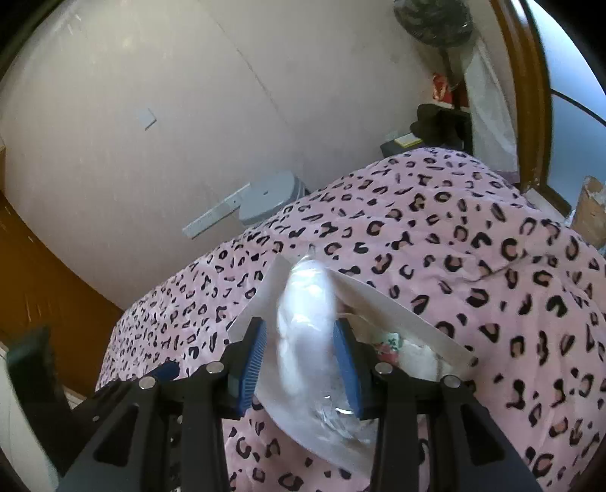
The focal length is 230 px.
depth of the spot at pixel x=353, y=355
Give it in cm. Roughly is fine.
Close to 9 cm.
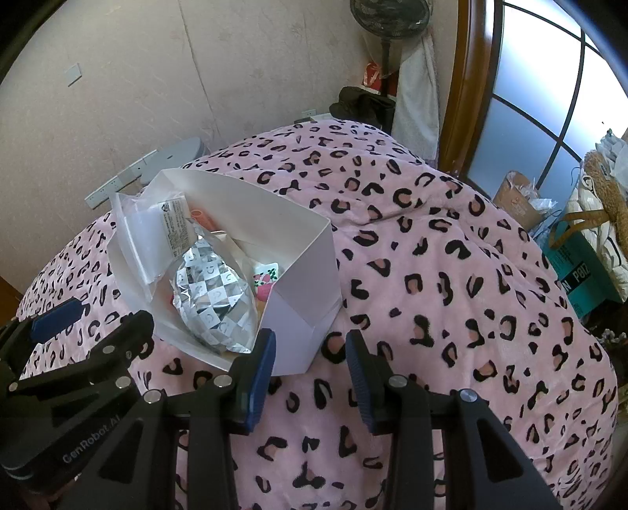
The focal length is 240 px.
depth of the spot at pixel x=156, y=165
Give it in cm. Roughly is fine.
Close to 76 cm.
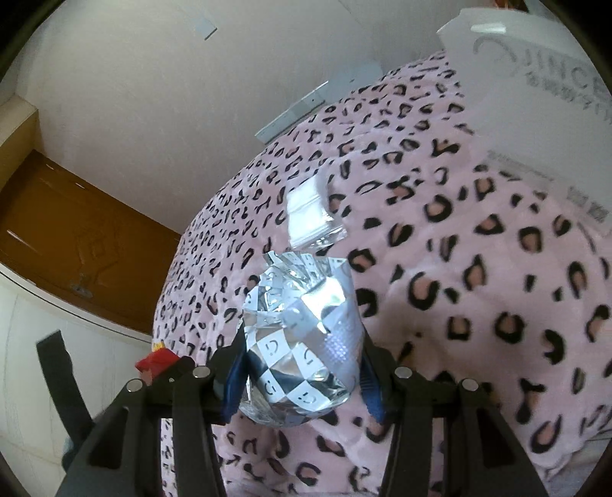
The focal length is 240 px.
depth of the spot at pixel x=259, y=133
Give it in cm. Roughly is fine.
Close to 115 cm.
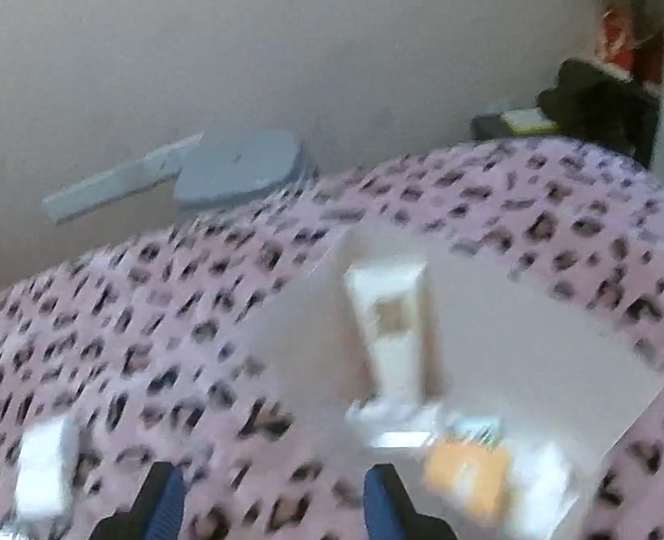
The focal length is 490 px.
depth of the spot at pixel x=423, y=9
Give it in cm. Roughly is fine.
Close to 110 cm.
